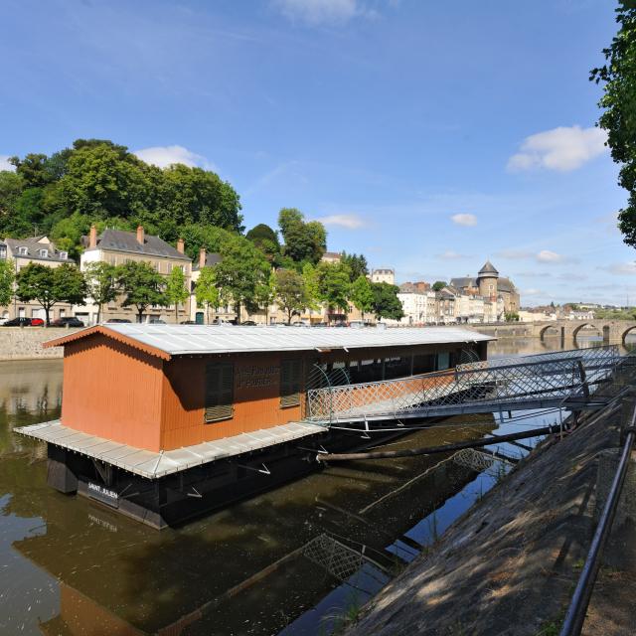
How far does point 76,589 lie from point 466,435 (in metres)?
19.1

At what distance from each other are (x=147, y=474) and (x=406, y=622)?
7381mm

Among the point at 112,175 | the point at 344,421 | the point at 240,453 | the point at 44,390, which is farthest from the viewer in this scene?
the point at 112,175

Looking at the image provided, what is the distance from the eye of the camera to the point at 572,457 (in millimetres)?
10297

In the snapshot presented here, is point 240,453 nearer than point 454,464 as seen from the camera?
Yes

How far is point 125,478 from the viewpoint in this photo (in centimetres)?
1295

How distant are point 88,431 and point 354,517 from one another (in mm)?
8676

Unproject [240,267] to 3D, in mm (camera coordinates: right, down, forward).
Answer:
(-10295, -6708, 60906)

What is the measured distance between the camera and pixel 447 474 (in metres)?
17.4

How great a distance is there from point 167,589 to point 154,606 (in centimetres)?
52

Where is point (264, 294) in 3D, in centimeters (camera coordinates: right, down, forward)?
(-731, -321, 6266)

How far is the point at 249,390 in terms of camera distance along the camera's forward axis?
1523cm

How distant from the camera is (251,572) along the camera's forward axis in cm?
1035

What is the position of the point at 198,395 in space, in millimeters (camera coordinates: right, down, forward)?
(-3566, 2294, 13570)

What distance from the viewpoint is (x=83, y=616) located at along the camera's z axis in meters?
8.95

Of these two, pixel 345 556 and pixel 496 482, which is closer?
pixel 345 556

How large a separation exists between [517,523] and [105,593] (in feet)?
27.4

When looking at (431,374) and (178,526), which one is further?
(431,374)

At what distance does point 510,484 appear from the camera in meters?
12.8

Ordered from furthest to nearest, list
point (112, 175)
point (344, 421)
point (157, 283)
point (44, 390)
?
point (112, 175) → point (157, 283) → point (44, 390) → point (344, 421)

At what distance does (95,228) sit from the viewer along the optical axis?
6919 centimetres

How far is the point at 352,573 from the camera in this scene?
10539mm

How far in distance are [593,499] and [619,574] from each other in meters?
2.07
